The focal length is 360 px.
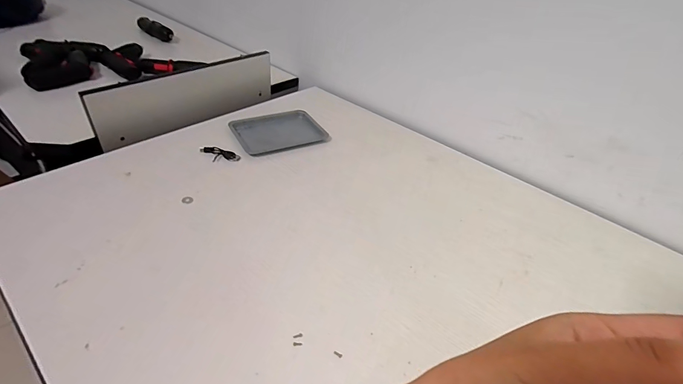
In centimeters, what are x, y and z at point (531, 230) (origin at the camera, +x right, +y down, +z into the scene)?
(29.2, 6.0, 55.6)

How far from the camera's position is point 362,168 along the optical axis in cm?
64.2

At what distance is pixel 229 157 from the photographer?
0.63 meters

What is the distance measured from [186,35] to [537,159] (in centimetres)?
102.4

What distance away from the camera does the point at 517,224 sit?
56.6 cm

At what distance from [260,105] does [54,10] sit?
33.55 inches

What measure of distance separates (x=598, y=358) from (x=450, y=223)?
0.45 m

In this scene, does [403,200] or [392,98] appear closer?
[403,200]

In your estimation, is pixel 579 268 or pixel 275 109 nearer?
pixel 579 268

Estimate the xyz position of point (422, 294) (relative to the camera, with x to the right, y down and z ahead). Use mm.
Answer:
(101, 128, 452)

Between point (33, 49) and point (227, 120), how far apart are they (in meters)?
0.55

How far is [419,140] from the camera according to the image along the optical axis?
0.73 m

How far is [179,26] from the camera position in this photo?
110.2cm

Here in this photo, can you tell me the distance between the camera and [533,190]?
64.0cm

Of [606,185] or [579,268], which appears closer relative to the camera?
[579,268]

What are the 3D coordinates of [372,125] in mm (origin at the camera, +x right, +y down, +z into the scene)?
(65, -139, 755)

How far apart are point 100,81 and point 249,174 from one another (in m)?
0.50

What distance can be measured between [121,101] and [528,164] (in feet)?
2.41

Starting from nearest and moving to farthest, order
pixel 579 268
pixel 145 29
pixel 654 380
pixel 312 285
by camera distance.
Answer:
1. pixel 654 380
2. pixel 312 285
3. pixel 579 268
4. pixel 145 29

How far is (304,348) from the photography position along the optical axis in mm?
383

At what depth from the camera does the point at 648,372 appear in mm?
106

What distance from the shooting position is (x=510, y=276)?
48.9cm

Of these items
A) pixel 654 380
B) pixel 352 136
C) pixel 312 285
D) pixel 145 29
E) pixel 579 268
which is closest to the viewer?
pixel 654 380
